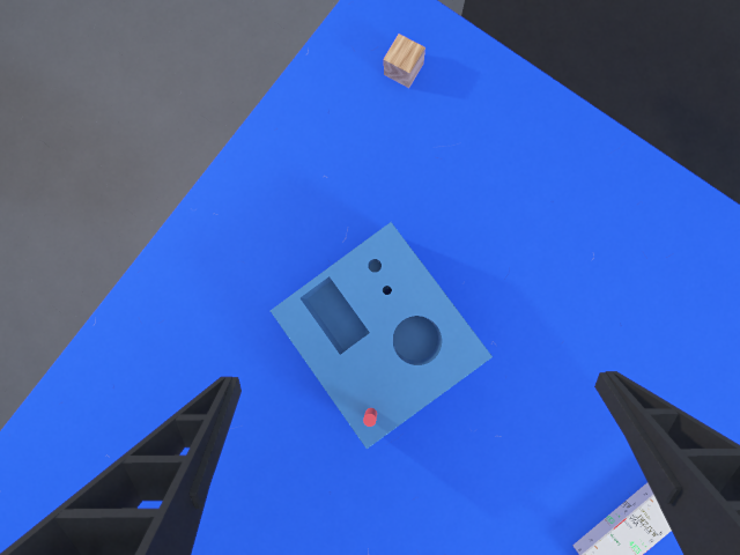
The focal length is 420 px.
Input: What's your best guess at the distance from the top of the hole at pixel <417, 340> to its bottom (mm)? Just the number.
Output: 31
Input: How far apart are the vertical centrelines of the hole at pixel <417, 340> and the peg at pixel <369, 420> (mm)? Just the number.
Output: 64
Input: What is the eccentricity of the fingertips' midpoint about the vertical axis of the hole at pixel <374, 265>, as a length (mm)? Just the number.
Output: 57
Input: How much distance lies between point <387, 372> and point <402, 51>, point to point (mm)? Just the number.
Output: 267
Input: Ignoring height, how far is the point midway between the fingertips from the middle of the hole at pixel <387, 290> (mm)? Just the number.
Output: 36
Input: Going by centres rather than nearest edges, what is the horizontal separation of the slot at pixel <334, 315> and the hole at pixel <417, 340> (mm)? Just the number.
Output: 65
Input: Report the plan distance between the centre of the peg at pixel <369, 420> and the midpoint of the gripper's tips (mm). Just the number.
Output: 63
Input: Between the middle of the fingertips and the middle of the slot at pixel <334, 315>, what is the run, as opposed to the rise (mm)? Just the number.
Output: 55
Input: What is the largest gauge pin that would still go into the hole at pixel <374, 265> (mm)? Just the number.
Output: 10
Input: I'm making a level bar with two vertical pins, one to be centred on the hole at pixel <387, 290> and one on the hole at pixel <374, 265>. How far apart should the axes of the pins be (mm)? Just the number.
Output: 21
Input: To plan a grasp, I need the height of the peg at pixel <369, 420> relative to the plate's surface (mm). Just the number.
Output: 18
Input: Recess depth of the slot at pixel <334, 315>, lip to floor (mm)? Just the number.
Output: 26
